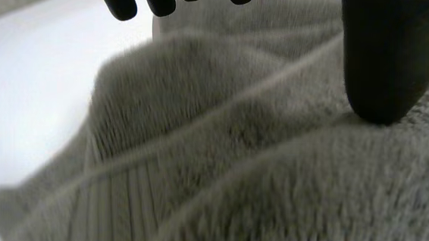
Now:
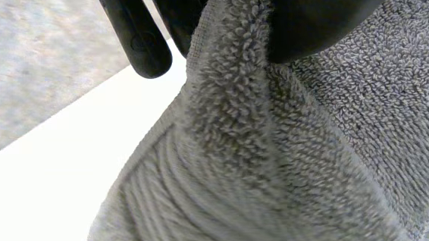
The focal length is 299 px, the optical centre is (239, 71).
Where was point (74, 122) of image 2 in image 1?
out of view
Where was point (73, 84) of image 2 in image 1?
out of view
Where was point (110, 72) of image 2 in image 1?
[20, 2]
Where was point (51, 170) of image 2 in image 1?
out of view
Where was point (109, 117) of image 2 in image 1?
[2, 47]
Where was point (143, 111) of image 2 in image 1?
[46, 41]
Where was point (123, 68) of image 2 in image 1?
[38, 1]
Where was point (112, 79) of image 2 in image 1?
[21, 11]
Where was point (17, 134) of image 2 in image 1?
out of view
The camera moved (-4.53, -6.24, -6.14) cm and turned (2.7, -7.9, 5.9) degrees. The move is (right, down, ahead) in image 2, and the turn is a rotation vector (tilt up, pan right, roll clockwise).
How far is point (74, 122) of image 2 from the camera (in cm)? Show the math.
Same point in image 1: out of view, so can't triangulate
Estimated depth: about 54.2 cm
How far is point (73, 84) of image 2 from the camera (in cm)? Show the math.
Same point in image 1: out of view, so can't triangulate
Estimated depth: about 60.1 cm
